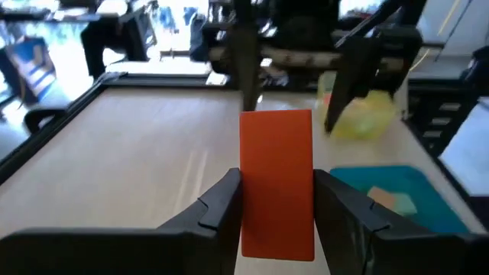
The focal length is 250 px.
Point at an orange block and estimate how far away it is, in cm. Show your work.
Pixel: (276, 131)
Edges: (275, 111), (278, 258)
Apparent size = √((278 − 275)² + (258 − 111)²) = 147 px
True size ≈ 6.1 cm
Distance = focal length × true size / apparent size = 250 × 6.1 / 147 = 10.4 cm
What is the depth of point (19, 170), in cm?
42.7
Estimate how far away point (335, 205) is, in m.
0.077
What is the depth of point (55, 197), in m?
0.382
